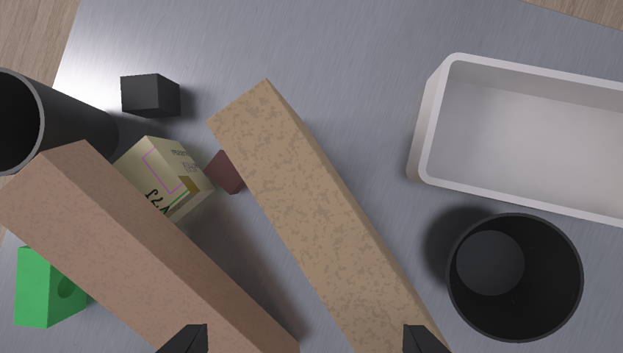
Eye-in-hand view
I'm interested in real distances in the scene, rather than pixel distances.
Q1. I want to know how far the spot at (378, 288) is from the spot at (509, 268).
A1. 17 centimeters

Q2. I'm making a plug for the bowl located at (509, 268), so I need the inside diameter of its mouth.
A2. 9 centimeters

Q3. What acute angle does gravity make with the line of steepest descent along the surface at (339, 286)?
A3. 90 degrees

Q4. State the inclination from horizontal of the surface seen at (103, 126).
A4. 83 degrees

